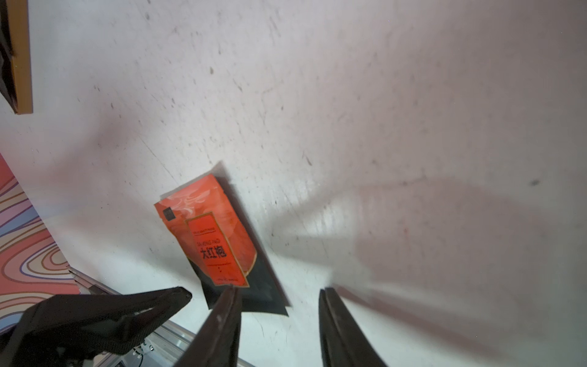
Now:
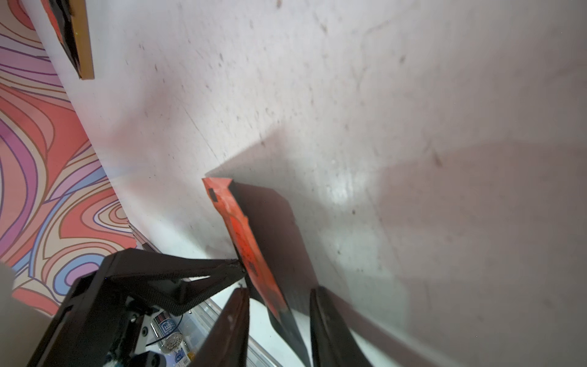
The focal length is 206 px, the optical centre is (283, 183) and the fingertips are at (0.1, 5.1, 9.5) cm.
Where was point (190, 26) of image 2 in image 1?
[146, 77]
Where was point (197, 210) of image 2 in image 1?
[155, 231]
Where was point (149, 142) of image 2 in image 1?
[102, 172]
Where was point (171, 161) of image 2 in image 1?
[128, 188]
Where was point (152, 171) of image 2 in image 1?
[105, 200]
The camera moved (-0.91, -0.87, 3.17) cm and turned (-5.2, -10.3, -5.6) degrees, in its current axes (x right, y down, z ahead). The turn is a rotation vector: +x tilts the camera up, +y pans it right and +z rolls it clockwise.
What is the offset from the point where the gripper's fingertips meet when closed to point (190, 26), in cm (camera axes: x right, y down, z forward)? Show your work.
In image 1: (146, 77)
Lens distortion: small
Without the rotation = (146, 77) rotated by (5.2, 10.3, 5.6) degrees = (200, 53)
Parallax in y = 53 − 26 = 27 px
Pixels from centre = 53 − 183 = -130 px
Depth = (focal length × move down − pixels from centre × move ahead) / parallax = (206 × (-0.87) − (-130) × 3.17) / 27 = (-179.22 − (-412.1)) / 27 = 232.88 / 27 = 8.6 cm
Right of the camera ≈ -3.9 cm
Down from the camera ≈ -6.2 cm
From the fingertips = (right, down, depth) − fingertips = (-3.9, -6.2, 8.6) − (0.1, 5.1, 9.5) = (-4.0, -11.3, -0.9) cm
Is that point where the fingertips would close? no
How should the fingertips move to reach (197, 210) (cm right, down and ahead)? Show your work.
In image 1: (155, 231)
Lens distortion: small, but non-square pixels can throw off triangulation
Depth ≈ 17.2 cm
Right of the camera ≈ -7.2 cm
Down from the camera ≈ 2.1 cm
From the fingertips = (right, down, depth) − fingertips = (-7.2, 2.1, 17.2) − (0.1, 5.1, 9.5) = (-7.3, -3.0, 7.7) cm
Is that point where the fingertips would close? no
